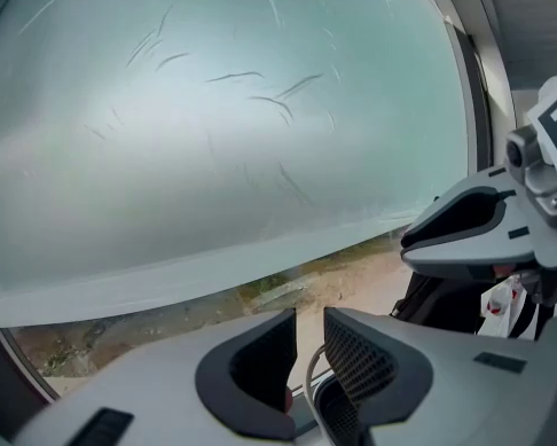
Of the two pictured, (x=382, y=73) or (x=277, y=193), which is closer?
(x=277, y=193)

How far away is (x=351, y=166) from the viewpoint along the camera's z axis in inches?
9.09

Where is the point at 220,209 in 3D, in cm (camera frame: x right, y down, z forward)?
(-5.9, -1.4, 17.5)

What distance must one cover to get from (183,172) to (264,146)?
84 mm

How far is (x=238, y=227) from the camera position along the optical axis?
186 mm

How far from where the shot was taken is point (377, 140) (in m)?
0.245

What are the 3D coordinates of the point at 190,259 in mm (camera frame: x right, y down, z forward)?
(-91, 37, 173)

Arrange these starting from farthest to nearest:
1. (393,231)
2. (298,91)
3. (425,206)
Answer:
(425,206) → (393,231) → (298,91)

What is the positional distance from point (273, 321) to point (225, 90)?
20.5 cm

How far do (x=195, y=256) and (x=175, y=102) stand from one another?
150 mm

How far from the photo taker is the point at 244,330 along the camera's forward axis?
77 millimetres

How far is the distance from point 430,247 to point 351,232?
16.7 centimetres

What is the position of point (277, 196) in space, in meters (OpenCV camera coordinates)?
(-0.001, -0.030, 0.196)

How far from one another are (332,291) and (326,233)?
203 mm

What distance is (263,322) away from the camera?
0.086m

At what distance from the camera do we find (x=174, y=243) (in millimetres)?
164

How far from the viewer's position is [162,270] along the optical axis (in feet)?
0.534

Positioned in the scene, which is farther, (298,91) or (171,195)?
(298,91)

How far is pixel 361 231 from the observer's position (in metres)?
0.264

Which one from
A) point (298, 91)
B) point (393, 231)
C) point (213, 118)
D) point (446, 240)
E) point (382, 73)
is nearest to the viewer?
point (446, 240)

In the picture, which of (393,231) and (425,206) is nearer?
(393,231)

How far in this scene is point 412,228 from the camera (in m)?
0.116

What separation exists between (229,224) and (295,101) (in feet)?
0.522
